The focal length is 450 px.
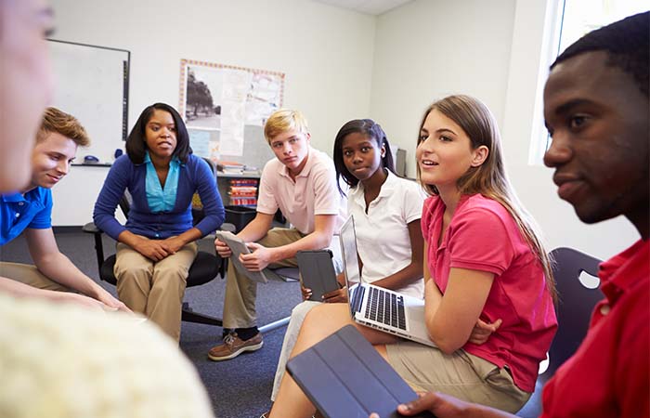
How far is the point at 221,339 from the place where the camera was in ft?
8.03

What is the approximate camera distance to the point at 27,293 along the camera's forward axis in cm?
125

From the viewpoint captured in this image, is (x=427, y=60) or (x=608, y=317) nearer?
(x=608, y=317)

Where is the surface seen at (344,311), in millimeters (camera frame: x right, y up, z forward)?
(62, -319, 1408)

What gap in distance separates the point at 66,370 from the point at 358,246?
5.55ft

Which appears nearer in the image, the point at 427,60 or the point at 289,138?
the point at 289,138

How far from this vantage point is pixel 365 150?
1.91m

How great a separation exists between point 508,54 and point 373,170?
7.66 feet

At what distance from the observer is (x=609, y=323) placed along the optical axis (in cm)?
47

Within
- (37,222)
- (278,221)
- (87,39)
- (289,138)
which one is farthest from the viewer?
(278,221)

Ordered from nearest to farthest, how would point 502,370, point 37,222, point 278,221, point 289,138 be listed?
point 502,370 → point 37,222 → point 289,138 → point 278,221

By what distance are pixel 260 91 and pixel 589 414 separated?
186 inches

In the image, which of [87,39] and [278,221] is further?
[278,221]

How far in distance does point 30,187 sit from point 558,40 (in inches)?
128

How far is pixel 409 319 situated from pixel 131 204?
5.34ft

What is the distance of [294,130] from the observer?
219 cm

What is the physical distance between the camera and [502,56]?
364 cm

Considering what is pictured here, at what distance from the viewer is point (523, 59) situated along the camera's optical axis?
332 centimetres

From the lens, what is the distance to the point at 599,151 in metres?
0.52

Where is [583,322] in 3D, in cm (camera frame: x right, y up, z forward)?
(67, -30, 118)

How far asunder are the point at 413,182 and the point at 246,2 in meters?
3.64

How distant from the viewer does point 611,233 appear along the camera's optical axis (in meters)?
2.62

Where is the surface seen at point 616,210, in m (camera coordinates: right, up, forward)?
(0.34, 0.00, 0.53)
